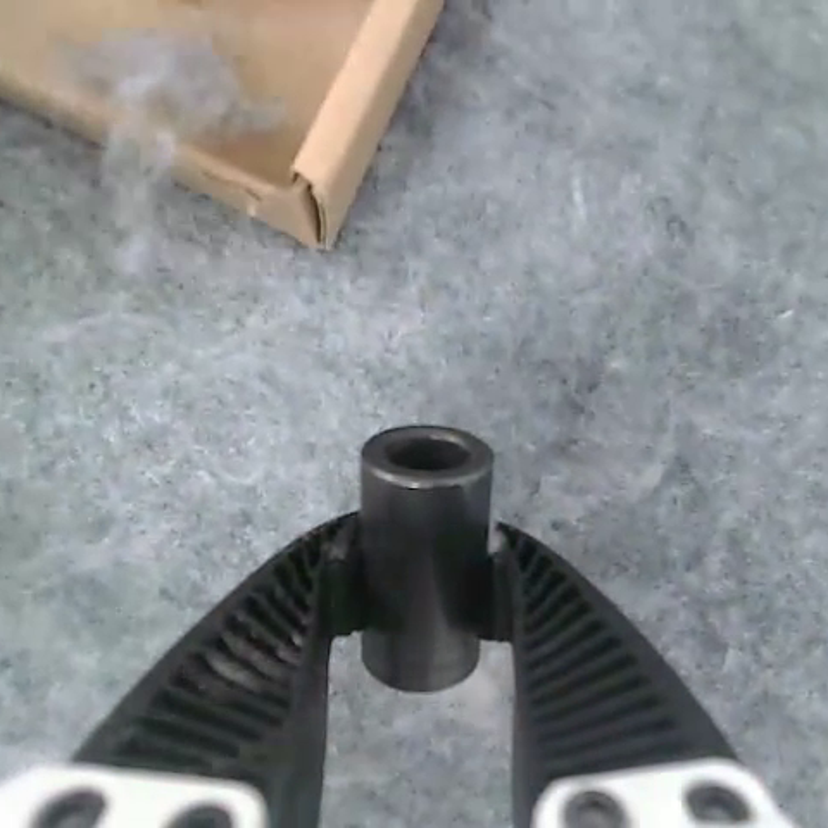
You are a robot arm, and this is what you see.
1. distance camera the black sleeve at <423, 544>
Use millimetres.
Around 112 mm
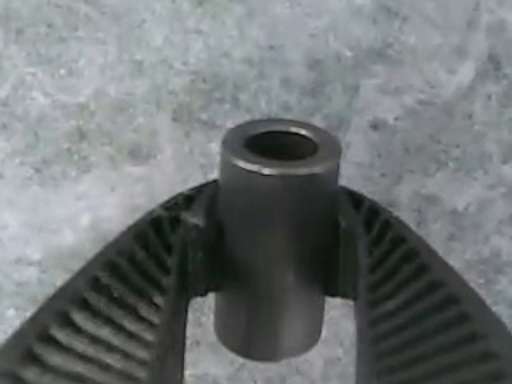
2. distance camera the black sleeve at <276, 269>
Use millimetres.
Around 115 mm
